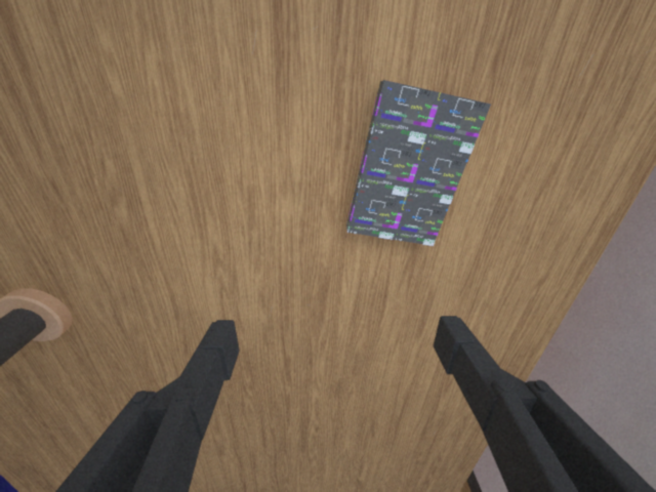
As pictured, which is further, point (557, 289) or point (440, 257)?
point (557, 289)

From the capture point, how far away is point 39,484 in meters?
0.67

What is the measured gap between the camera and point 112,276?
39.4 centimetres

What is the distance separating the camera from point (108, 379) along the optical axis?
498mm

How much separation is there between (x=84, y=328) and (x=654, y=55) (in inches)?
32.50

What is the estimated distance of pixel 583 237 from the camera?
1.266ft

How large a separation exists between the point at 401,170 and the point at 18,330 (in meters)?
0.55

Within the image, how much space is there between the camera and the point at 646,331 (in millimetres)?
504

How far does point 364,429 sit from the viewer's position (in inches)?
23.54

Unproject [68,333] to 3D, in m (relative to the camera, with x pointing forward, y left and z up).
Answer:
(0.443, 0.425, -0.143)

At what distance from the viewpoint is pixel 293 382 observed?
51.7 cm

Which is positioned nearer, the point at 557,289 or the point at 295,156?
the point at 295,156

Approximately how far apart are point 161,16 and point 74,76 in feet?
0.37

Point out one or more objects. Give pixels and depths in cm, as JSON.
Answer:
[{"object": "book", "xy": [413, 162], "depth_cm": 31.0}]

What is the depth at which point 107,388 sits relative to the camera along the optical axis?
51.0 centimetres

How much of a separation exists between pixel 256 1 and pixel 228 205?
0.692 ft

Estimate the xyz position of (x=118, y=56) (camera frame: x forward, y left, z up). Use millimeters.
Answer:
(273, 212, 191)

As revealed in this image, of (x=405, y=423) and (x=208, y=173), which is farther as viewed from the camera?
(x=405, y=423)
